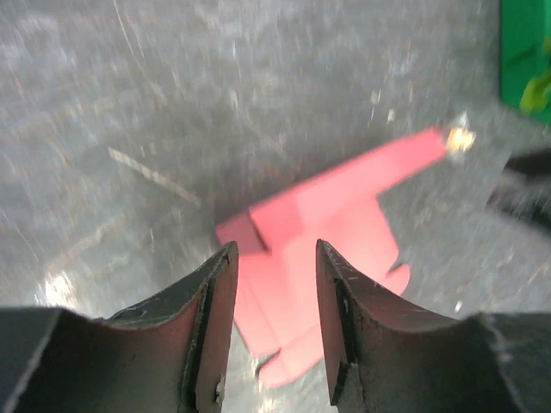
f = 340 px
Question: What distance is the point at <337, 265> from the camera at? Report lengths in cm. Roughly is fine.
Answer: 12 cm

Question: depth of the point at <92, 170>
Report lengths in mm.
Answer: 221 mm

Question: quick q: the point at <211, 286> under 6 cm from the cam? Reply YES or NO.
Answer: NO

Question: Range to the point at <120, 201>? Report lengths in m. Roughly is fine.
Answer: 0.23 m

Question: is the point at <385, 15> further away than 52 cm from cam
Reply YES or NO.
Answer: NO

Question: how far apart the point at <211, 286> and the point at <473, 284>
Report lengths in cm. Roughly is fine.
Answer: 34 cm

